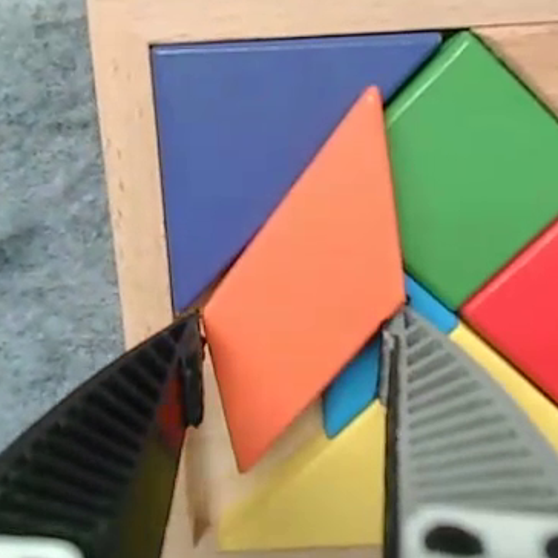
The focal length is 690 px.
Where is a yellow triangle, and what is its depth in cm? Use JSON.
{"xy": [365, 494], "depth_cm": 13.6}
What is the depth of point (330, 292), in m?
0.116
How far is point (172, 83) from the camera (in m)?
0.113
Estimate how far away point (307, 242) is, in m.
0.117
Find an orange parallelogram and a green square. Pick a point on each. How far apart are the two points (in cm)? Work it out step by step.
Orange parallelogram: at (304, 281), depth ≈ 11.8 cm
Green square: at (480, 164), depth ≈ 11.5 cm
Difference in the image plane ≈ 3.5 cm
Depth difference = 11.8 - 11.5 = 0.3 cm
Distance = √(difference in the image plane² + depth difference²) = √(3.5² + 0.3²) = 3.5 cm
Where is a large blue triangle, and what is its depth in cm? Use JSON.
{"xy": [242, 126], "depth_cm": 11.5}
